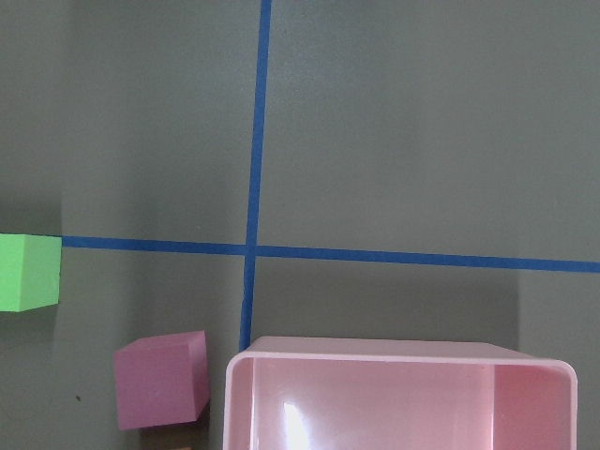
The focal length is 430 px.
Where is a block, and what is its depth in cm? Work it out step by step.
Location: (30, 258)
Edge pixels: (30, 235), (30, 308)
Span in pixels = 308 - 235 = 73 px
Real span ≈ 6.0 cm
Distance = focal length * real span / span in pixels = 430 * 6.0 / 73 = 35.3 cm
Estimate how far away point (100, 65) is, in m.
0.413
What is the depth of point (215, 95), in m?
0.415
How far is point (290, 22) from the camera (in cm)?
42.1
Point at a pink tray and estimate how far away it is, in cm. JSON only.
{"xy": [301, 393], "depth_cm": 40.2}
